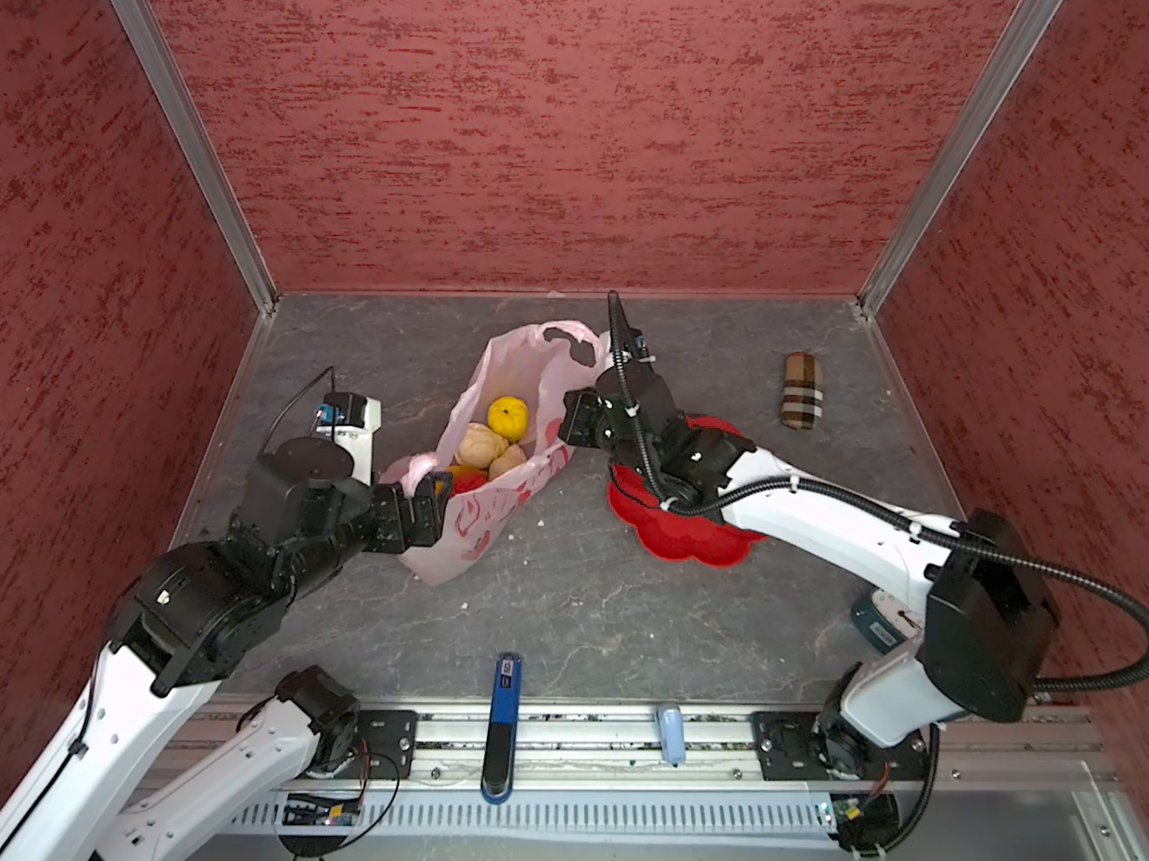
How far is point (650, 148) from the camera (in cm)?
101.2
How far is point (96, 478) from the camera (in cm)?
80.3
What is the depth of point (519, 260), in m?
1.214
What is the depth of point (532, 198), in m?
1.094
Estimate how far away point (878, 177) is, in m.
1.072
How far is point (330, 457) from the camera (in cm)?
47.9
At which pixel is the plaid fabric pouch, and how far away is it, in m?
(804, 394), 1.046 m
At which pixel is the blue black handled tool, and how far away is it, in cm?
(510, 666), 78.1 cm
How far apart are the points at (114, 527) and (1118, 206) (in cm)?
131.1
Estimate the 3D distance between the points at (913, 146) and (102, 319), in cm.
122.2
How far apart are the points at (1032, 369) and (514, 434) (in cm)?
73.5
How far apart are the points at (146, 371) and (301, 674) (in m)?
0.493
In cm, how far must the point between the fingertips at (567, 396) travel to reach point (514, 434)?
19.1
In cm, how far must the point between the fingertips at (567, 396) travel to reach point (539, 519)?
22.4
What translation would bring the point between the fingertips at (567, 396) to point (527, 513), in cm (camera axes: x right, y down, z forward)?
-5.5, 18.3, 11.7
